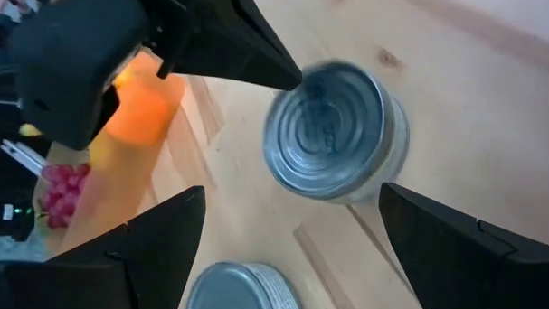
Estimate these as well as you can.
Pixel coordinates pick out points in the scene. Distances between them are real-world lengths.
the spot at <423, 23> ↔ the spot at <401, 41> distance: 16 millimetres
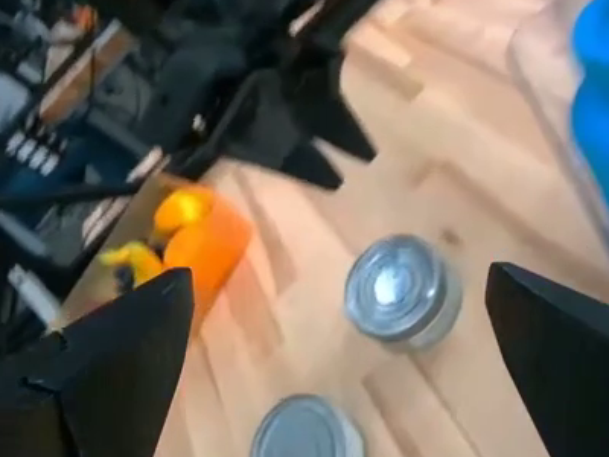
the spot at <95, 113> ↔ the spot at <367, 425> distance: 1504 millimetres
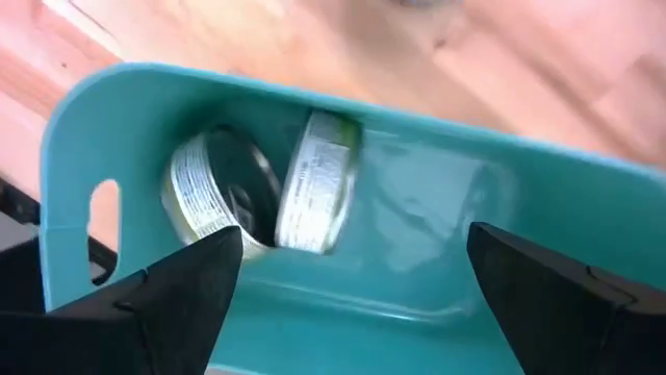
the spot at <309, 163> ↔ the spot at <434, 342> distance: 186 millimetres
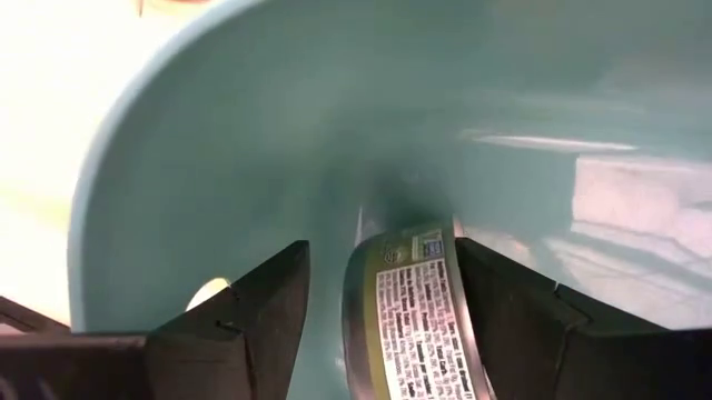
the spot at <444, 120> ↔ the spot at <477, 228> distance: 49 millimetres
